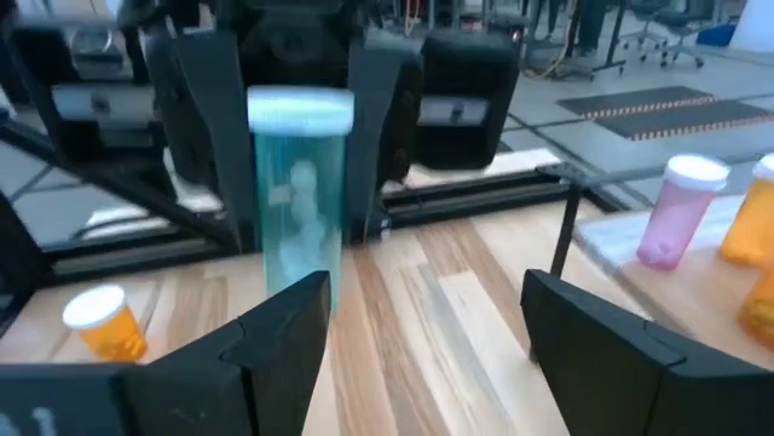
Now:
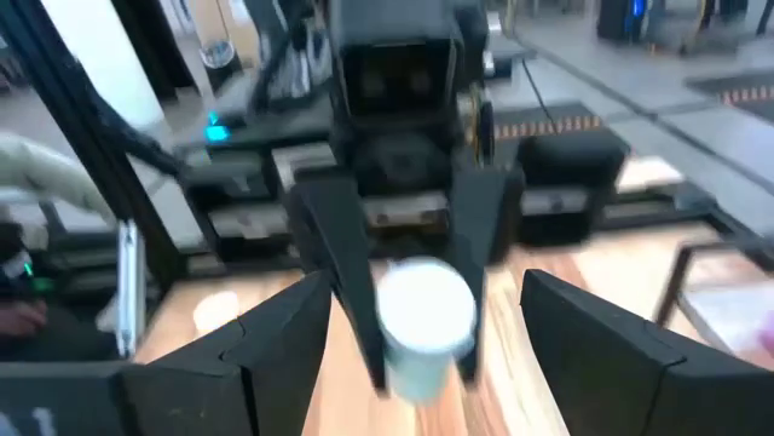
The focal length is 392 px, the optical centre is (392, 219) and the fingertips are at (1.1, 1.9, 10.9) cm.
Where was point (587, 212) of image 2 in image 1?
[485, 127]
